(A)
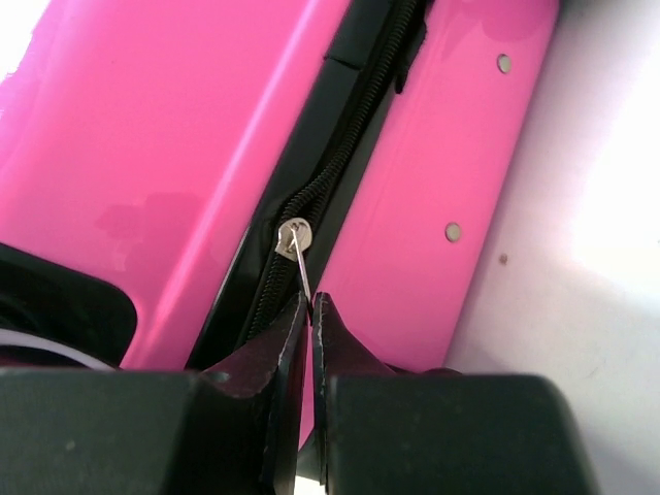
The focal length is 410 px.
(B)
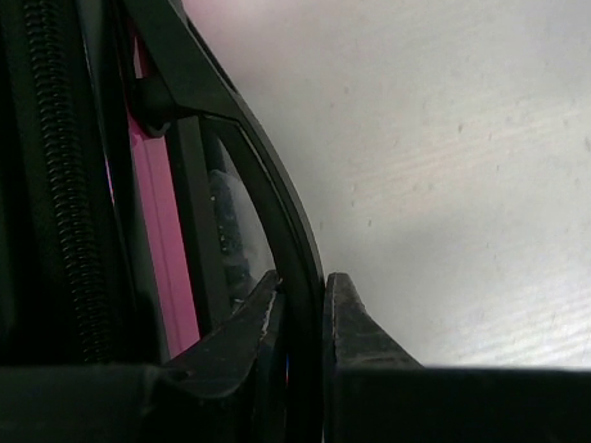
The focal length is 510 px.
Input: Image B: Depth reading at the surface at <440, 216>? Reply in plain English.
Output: About 20.7 centimeters from the camera.
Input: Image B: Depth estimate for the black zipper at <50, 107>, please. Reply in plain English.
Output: I'd say 12.5 centimeters.
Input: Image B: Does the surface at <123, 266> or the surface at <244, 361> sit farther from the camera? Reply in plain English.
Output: The surface at <123, 266>.
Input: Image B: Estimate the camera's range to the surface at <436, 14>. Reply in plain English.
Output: Somewhere near 20.7 centimeters.
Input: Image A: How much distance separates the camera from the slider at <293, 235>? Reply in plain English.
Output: That's 15.3 centimeters.
